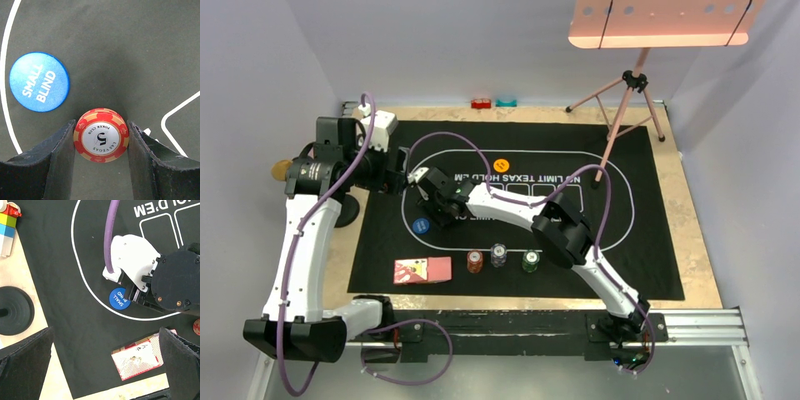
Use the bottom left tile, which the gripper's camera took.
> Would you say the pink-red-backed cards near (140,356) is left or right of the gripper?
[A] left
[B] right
[B] right
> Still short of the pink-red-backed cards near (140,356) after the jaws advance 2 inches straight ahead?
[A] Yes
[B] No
[A] Yes
